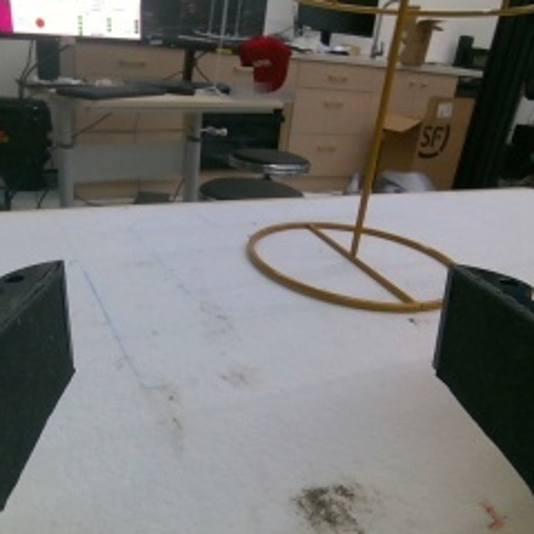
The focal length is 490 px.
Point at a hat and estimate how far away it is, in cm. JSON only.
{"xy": [263, 50], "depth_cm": 167.9}
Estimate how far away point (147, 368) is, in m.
0.224
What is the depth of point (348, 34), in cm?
282.5
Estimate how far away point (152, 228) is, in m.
0.403
